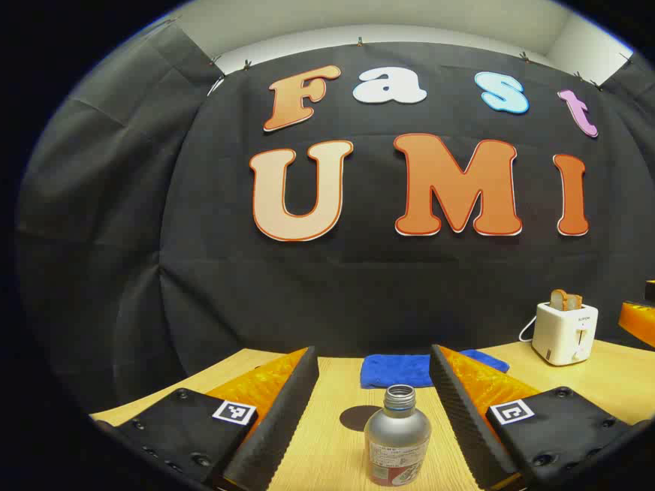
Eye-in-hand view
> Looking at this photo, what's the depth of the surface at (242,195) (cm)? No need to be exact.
Roughly 65 cm.
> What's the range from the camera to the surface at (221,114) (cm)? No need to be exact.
69 cm or so.
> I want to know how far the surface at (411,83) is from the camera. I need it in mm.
Estimated at 581 mm.
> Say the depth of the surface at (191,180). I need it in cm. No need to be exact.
That's 69 cm.
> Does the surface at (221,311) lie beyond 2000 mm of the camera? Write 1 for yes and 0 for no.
0
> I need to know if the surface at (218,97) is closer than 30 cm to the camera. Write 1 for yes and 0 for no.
0
